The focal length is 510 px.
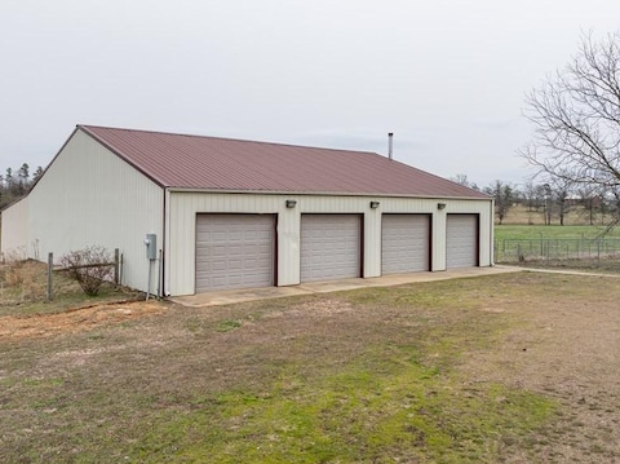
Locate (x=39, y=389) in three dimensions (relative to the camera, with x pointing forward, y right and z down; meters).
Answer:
(5.77, -3.07, 1.78)

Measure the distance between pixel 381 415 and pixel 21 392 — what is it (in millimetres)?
3967

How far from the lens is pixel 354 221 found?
16.3 meters

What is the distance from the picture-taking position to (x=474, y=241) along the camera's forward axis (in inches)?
804

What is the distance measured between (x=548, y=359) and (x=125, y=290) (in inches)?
404

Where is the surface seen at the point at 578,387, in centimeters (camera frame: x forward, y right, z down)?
(616, 313, 181)

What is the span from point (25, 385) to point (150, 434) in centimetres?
233

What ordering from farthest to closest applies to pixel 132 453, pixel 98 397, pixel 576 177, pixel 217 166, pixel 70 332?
pixel 576 177 → pixel 217 166 → pixel 70 332 → pixel 98 397 → pixel 132 453

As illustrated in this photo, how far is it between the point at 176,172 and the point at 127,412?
9121mm

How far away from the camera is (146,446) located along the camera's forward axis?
4.32m

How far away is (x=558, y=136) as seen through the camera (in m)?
22.6

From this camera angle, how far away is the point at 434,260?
18575 millimetres

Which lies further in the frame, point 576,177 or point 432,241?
point 576,177

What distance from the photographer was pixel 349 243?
16.2m

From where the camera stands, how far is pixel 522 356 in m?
7.50

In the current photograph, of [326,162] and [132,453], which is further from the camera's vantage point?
[326,162]

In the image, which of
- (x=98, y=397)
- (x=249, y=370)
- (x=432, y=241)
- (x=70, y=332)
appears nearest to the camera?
(x=98, y=397)

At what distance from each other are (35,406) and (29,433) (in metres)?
0.75

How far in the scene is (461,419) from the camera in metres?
5.08

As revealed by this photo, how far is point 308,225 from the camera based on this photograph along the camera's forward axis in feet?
50.0

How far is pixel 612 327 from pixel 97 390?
8776mm

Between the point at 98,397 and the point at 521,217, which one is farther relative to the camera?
the point at 521,217

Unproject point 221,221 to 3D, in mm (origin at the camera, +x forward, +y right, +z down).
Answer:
(13291, -2328, -278)
